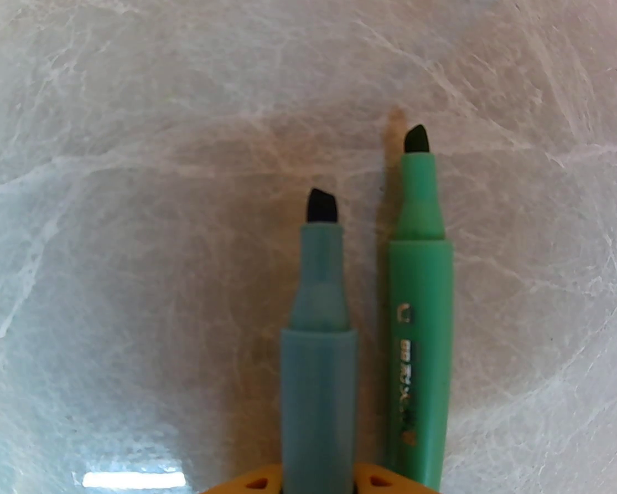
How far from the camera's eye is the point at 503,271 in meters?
0.093

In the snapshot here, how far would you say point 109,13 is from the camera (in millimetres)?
73

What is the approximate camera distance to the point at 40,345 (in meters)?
0.074

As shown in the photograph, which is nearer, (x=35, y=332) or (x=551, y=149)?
(x=35, y=332)

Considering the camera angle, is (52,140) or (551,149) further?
(551,149)

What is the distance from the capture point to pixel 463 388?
93mm

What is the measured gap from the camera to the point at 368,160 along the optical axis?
85 mm

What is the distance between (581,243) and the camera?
9.8 centimetres

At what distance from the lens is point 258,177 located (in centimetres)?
8.2

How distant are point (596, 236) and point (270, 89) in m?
0.115

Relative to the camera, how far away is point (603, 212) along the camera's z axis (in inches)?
3.94

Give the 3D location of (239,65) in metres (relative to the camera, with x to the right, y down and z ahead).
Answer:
(-0.016, -0.044, 0.080)

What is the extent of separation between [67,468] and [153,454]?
0.106 ft

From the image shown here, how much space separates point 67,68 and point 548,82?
14.5cm

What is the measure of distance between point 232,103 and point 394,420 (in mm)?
84

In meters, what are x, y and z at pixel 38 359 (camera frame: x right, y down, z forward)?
(-0.072, 0.027, 0.074)

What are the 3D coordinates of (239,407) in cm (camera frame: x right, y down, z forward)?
(-1.7, 3.8, 8.3)

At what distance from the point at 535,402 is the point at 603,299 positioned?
0.047m

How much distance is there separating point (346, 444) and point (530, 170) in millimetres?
90

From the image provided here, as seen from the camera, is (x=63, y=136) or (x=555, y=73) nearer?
(x=63, y=136)

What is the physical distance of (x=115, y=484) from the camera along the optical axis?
0.078 meters
